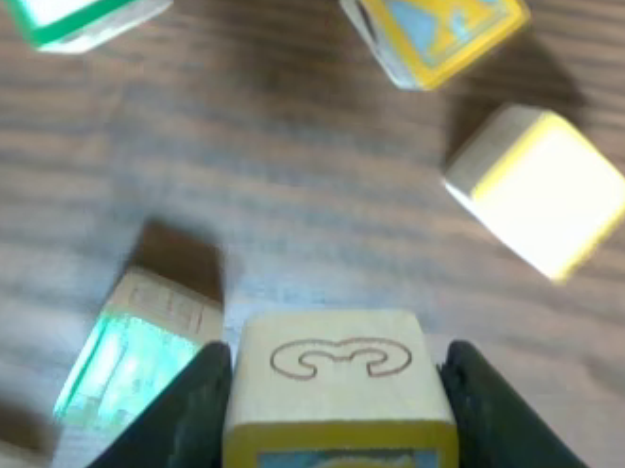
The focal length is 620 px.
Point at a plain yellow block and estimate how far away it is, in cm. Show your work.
Pixel: (544, 191)
Edge pixels: (492, 233), (586, 139)
Apparent size = sqrt((586 - 492)**2 + (233 - 139)**2) = 133 px
True size ~ 3.2 cm
Depth = focal length * true size / apparent size = 620 * 3.2 / 133 = 14.9 cm
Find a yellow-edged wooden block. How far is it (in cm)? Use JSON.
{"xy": [338, 406], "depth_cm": 7.4}
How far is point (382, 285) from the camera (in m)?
0.180
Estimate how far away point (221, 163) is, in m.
0.170
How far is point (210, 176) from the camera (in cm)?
17.0
